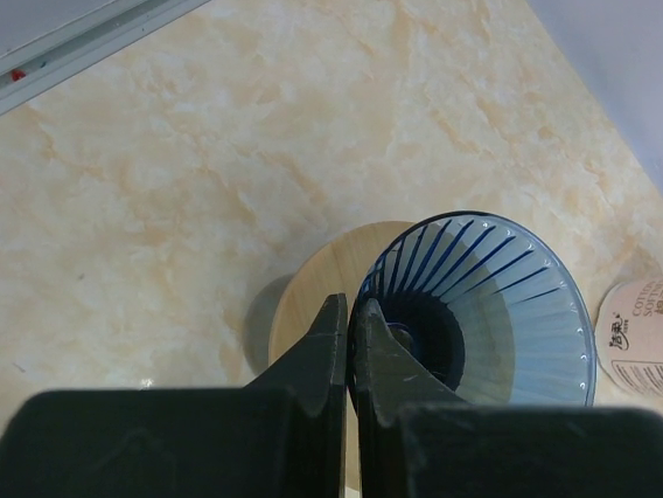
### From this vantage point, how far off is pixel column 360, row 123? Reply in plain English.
It's about 37.5 cm away.

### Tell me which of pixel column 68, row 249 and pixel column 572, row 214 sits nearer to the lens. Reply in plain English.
Pixel column 68, row 249, I think.

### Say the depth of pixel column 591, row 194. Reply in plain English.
I'd say 45.3 cm.

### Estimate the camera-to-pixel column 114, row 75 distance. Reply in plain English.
Pixel column 114, row 75 sits about 31.6 cm away.

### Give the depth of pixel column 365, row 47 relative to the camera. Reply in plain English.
Roughly 38.8 cm from the viewpoint.

